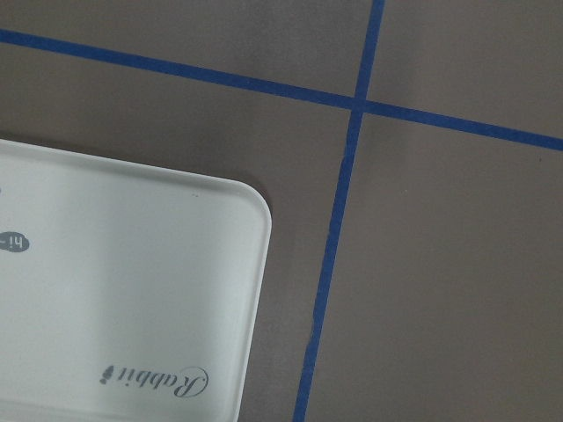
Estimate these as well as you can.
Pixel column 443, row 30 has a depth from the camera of 0.337 m.
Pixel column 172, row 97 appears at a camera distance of 0.329 m.
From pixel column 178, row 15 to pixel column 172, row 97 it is 0.065 m.
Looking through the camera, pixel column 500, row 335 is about 0.357 m away.
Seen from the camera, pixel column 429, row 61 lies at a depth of 0.338 m.
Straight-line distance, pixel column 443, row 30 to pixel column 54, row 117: 0.326 m.
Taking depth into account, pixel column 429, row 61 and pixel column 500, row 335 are 0.246 m apart.
